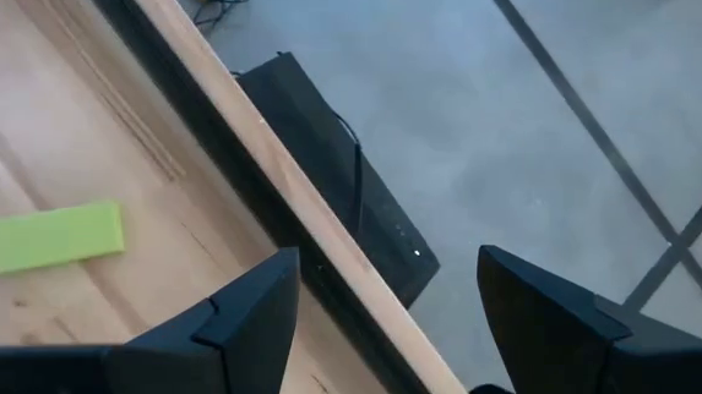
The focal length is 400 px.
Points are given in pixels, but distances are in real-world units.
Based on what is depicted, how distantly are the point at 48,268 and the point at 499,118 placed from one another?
1.411m

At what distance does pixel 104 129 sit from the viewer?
0.249 m

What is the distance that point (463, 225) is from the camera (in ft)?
4.263

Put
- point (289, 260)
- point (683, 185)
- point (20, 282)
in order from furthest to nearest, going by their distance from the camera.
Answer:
point (683, 185), point (20, 282), point (289, 260)

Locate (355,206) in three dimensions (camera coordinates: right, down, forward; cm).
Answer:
(0.9, 1.5, 66.2)

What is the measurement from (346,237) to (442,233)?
1038mm

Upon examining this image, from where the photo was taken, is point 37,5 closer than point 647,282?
Yes

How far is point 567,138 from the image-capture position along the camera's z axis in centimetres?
148.3

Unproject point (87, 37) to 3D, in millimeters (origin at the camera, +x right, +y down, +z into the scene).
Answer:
(-170, -103, 255)

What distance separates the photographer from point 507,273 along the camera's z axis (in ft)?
0.288

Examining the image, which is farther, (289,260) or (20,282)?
(20,282)

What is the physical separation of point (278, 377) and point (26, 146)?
0.784ft

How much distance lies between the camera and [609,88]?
1.587 m

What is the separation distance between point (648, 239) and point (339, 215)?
1471mm

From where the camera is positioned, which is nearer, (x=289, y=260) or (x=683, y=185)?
(x=289, y=260)

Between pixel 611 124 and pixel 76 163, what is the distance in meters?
1.810

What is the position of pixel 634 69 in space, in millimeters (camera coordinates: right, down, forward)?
(1198, -542, 1649)

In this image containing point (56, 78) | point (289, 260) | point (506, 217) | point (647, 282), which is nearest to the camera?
point (289, 260)

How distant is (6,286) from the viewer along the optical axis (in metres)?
0.220

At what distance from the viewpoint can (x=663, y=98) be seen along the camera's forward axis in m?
1.673

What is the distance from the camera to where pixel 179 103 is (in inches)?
10.26

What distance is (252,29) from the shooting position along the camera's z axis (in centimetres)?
121.8
